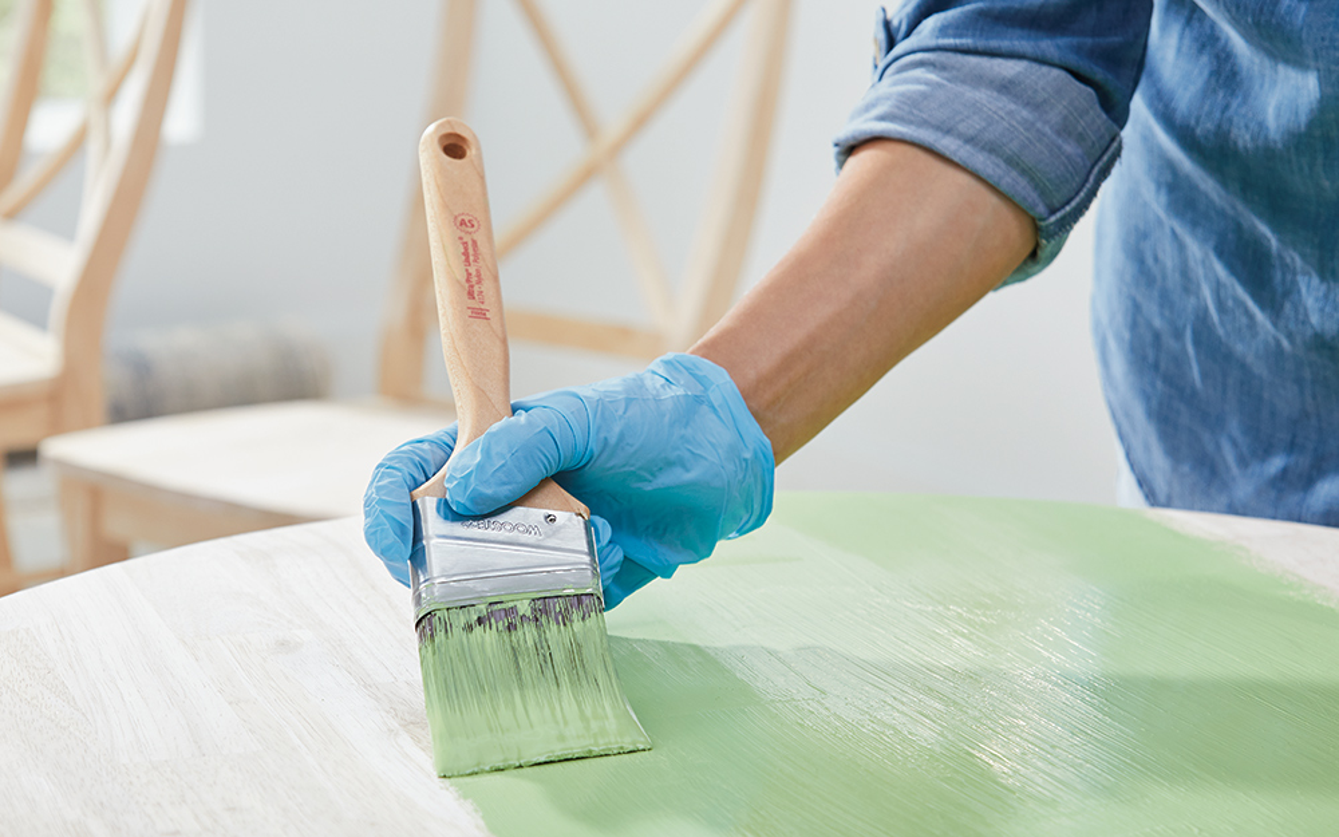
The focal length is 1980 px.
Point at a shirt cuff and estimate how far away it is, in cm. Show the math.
Position in the image: (998, 131)
Edges: (877, 81), (1105, 177)
Span in the image = sqrt((1105 - 877)**2 + (177 - 81)**2) = 247 px
Real span ~ 10.2 cm
Depth = focal length * real span / span in the image = 1980 * 10.2 / 247 = 81.8 cm
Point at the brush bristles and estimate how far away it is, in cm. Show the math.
Position in the image: (522, 686)
Edges: (423, 675), (621, 694)
Span in the image = sqrt((621 - 423)**2 + (694 - 675)**2) = 199 px
Real span ~ 6.6 cm
Depth = focal length * real span / span in the image = 1980 * 6.6 / 199 = 65.7 cm
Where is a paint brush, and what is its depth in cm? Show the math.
Position in the image: (512, 553)
Edges: (442, 119), (533, 762)
Span in the image = sqrt((533 - 442)**2 + (762 - 119)**2) = 649 px
Real span ~ 21.6 cm
Depth = focal length * real span / span in the image = 1980 * 21.6 / 649 = 65.9 cm
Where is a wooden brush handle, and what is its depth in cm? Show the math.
Position in the image: (470, 296)
Edges: (441, 122), (518, 505)
Span in the image = sqrt((518 - 441)**2 + (505 - 122)**2) = 391 px
Real span ~ 13.9 cm
Depth = focal length * real span / span in the image = 1980 * 13.9 / 391 = 70.4 cm
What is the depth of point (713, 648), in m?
0.72
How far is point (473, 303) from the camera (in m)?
0.71
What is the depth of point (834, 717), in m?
0.67
